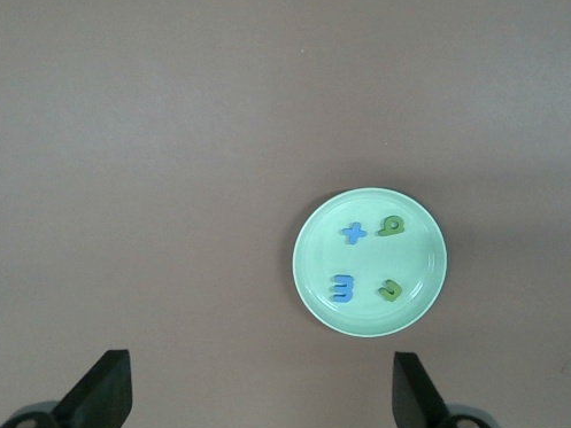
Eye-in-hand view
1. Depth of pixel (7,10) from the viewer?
56.7 centimeters.
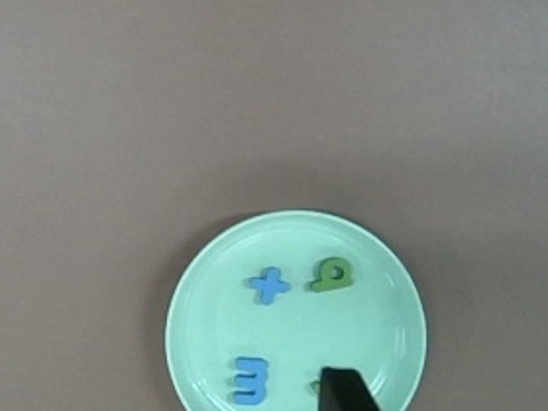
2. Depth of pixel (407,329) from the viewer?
63.2 centimeters.
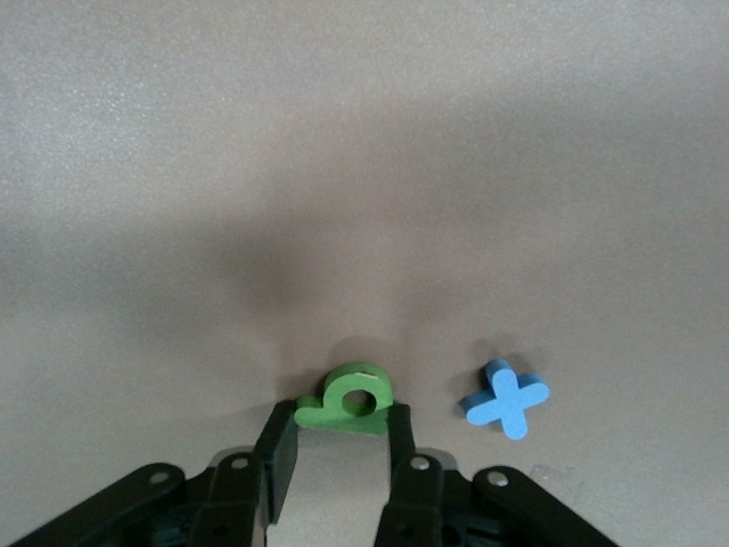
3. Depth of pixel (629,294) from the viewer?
15.0 centimeters.
